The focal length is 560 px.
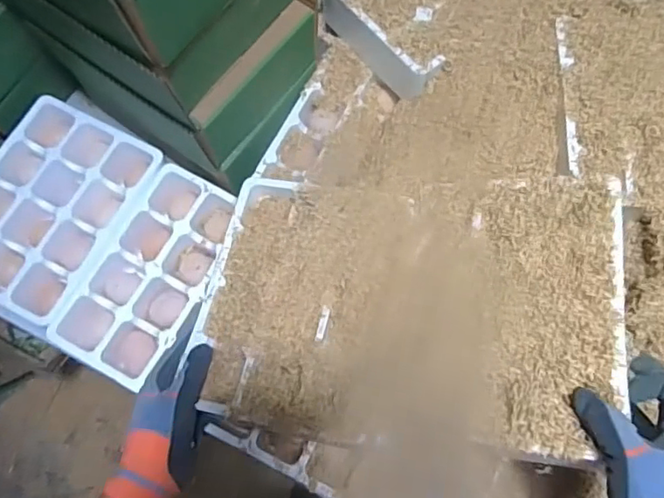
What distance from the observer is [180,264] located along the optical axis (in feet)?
2.200

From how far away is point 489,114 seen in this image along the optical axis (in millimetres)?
632

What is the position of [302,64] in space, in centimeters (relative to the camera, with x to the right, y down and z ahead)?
(-3.5, -22.2, 67.1)

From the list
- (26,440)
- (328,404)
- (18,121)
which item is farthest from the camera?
(26,440)

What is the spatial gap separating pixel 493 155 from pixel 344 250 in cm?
21.9

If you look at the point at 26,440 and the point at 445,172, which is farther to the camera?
the point at 26,440

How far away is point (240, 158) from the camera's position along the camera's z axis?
26.52 inches

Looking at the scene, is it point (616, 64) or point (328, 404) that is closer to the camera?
point (328, 404)

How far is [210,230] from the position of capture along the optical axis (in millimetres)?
691

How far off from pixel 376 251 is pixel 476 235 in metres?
0.095

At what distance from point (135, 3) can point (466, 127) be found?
38.7 centimetres

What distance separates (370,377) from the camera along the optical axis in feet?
1.606

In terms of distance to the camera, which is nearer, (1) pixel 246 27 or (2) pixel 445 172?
(1) pixel 246 27

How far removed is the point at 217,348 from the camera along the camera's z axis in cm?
53.6

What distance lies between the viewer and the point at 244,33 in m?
0.573

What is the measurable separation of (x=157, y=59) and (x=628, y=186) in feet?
1.599

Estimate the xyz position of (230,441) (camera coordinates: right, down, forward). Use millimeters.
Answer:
(-106, 201, 584)

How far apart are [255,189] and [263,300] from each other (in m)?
0.132

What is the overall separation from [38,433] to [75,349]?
103.5cm

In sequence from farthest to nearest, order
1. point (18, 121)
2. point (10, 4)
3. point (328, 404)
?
point (18, 121)
point (10, 4)
point (328, 404)

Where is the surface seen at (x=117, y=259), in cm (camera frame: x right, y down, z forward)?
(-25.3, 1.3, 66.0)

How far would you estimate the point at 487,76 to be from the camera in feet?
2.116

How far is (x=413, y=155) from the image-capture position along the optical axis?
2.131 feet
